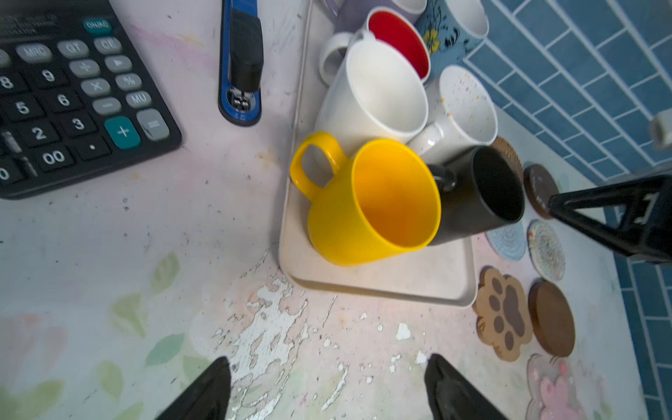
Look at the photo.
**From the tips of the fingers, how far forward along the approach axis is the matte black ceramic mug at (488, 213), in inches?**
The matte black ceramic mug at (488, 213) is 5in ahead.

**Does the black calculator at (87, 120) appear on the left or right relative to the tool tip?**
Left, that's it.

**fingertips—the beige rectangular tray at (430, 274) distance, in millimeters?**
246mm from the fingertips.

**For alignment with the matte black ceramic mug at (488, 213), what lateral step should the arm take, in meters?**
My estimate is 0.15m right.

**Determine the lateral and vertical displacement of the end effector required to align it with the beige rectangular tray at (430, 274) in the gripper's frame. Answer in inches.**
The sideways and vertical offset from the gripper's axis to the beige rectangular tray at (430, 274) is 5in right and 4in down.

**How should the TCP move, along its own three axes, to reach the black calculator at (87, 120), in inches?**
Measured from the fingertips in gripper coordinates, the black calculator at (87, 120) lies 7in left, 3in up and 5in forward.

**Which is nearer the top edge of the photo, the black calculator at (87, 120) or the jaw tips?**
The black calculator at (87, 120) is nearer the top of the photo than the jaw tips.

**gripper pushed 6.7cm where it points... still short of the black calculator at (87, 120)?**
Yes.

